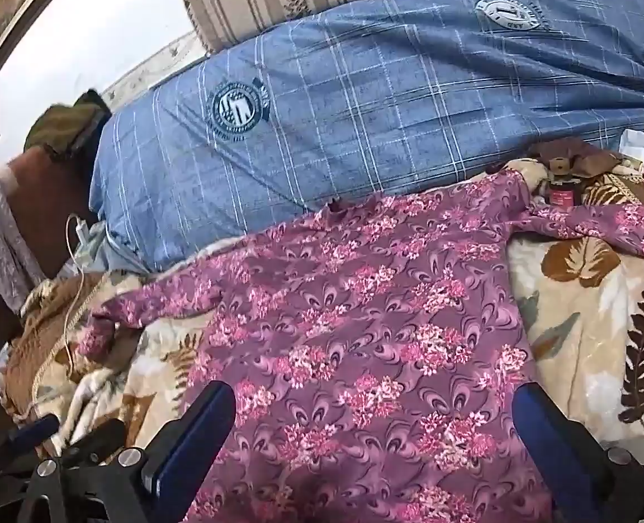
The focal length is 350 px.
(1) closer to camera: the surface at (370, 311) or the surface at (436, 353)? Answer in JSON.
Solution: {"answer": "surface at (436, 353)"}
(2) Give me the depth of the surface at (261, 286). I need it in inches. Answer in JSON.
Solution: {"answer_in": 19.9}
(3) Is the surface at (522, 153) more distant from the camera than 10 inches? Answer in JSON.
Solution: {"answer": true}
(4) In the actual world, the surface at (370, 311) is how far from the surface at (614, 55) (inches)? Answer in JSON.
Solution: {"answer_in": 27.7}
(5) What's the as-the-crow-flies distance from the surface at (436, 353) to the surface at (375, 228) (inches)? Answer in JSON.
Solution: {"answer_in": 11.3}
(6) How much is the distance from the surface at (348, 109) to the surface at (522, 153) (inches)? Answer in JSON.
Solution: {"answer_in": 13.2}
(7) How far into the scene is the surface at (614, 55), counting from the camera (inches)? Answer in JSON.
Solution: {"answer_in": 15.9}
